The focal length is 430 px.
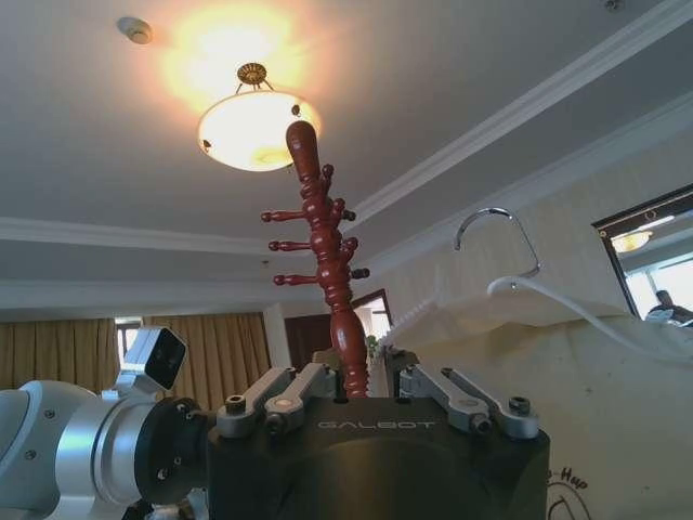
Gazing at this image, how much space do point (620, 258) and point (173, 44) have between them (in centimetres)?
331.3

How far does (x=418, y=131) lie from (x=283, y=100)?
144.8cm

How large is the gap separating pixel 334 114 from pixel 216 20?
0.941 metres

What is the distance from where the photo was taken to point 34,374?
160.02 inches

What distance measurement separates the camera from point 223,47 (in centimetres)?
192.8

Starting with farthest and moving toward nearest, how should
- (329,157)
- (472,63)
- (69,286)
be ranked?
(69,286)
(329,157)
(472,63)

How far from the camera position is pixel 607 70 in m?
2.484

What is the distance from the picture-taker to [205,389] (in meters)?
5.203

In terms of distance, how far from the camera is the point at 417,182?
3495mm

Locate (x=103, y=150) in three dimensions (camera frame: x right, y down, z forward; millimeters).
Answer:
(-1393, -658, 2447)

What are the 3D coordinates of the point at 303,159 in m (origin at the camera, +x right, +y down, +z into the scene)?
(-0.103, -0.276, 1.133)

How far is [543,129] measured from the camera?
9.843 feet

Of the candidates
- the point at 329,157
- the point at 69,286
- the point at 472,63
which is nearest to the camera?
the point at 472,63

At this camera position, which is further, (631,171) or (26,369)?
(26,369)

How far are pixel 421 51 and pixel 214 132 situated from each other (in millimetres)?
1170

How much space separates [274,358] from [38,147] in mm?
3660

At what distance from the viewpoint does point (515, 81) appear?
2615 millimetres

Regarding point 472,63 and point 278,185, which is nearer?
point 472,63

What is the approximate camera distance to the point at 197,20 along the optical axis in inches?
69.53

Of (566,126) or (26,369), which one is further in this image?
(26,369)

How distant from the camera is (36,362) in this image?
4.241 m

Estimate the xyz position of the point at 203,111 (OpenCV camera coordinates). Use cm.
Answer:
(-75.8, -82.7, 229.2)

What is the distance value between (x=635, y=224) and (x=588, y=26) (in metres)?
1.577
